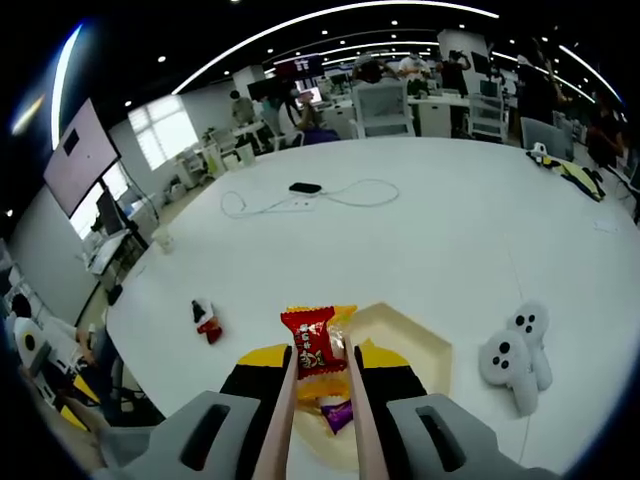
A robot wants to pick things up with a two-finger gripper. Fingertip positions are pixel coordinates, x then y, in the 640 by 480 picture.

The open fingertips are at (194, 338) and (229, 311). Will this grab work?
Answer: Yes

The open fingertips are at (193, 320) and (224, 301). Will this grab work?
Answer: Yes

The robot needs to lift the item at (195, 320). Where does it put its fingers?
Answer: [[194, 334], [226, 306]]

